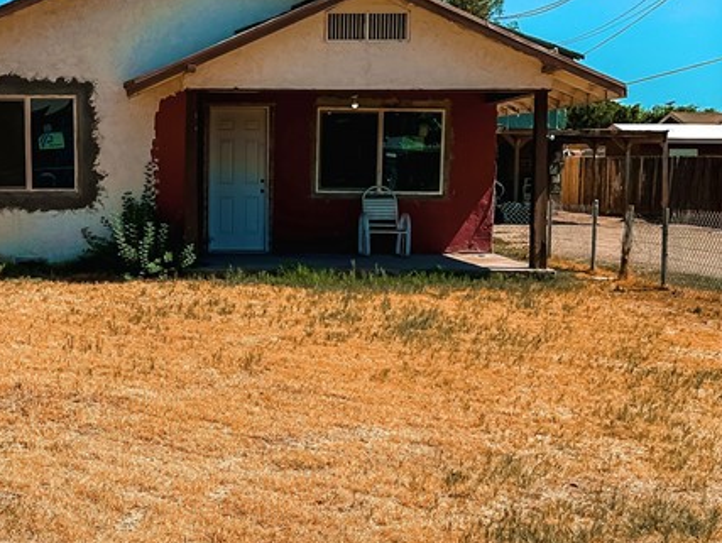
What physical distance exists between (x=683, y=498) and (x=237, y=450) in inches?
97.1

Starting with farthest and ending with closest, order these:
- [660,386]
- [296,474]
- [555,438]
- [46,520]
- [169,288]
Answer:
[169,288], [660,386], [555,438], [296,474], [46,520]

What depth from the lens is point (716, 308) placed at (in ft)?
39.0

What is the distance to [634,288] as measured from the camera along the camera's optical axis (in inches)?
528

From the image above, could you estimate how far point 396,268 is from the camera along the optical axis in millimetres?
13718

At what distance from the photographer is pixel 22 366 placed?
759 centimetres

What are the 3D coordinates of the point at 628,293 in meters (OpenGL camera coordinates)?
(3.37, -0.27, -12.93)

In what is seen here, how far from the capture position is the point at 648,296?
12772 millimetres

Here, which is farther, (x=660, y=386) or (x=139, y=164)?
(x=139, y=164)

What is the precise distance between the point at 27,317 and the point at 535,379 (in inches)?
206

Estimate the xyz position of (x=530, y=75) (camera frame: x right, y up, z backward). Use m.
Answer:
(2.26, 2.69, -13.52)

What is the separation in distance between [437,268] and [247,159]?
3509 mm

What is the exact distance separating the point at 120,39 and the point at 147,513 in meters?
10.4

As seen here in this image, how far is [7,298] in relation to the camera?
36.1 feet

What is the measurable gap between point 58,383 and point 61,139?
7521mm

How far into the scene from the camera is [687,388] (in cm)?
789

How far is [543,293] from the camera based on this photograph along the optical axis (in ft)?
41.1

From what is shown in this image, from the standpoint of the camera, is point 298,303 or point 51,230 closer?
point 298,303

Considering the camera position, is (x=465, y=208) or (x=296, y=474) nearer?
(x=296, y=474)

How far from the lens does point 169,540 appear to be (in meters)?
4.37

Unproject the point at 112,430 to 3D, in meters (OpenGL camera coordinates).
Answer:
(-1.59, -1.01, -6.00)

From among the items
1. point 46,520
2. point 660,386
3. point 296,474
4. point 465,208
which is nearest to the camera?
point 46,520

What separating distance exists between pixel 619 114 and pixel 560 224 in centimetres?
4000
